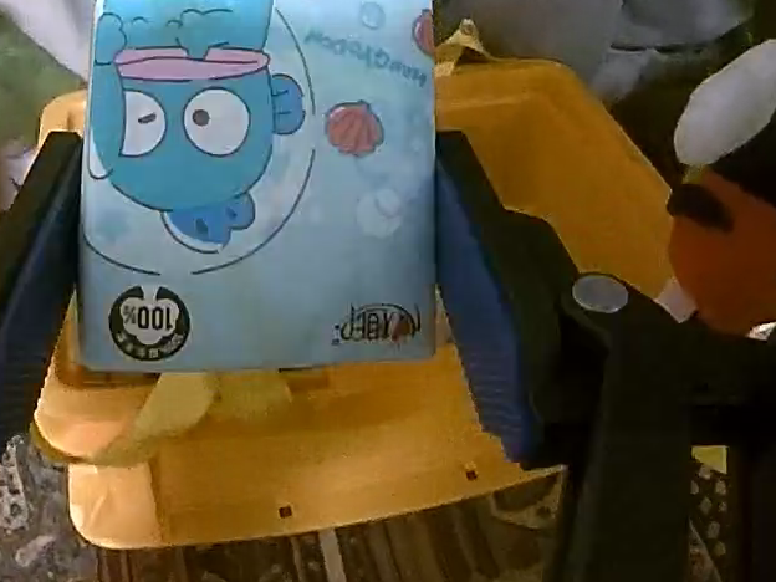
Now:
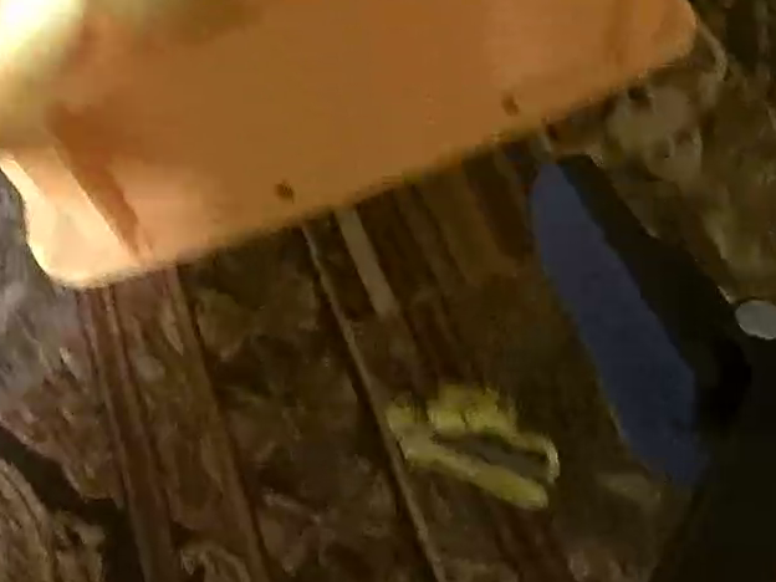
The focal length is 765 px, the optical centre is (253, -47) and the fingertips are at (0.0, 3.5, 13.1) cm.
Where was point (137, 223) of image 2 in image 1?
[164, 509]
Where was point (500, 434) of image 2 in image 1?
out of view
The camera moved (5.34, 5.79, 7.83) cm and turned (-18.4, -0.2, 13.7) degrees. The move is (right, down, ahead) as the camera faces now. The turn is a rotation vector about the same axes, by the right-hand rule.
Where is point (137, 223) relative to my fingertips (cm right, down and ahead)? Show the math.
Match in image 1: (164, 509)
Lens distortion: too large to triangulate
Depth by eye ≈ 26.9 cm
Right of the camera ≈ -4.3 cm
Down from the camera ≈ 10.0 cm
From the fingertips = (right, down, depth) − fingertips = (-4.3, 10.0, 26.9) − (0.0, 3.5, 13.1) = (-4.3, 6.5, 13.8) cm
Is that point where the fingertips would close? no
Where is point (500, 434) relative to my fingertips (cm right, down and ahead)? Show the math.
Match in image 1: out of view, so can't triangulate
Depth by eye ≈ 19.4 cm
Right of the camera ≈ 7.7 cm
Down from the camera ≈ 14.9 cm
From the fingertips = (right, down, depth) − fingertips = (7.7, 14.9, 19.4) − (0.0, 3.5, 13.1) = (7.7, 11.4, 6.3) cm
Is that point where the fingertips would close? no
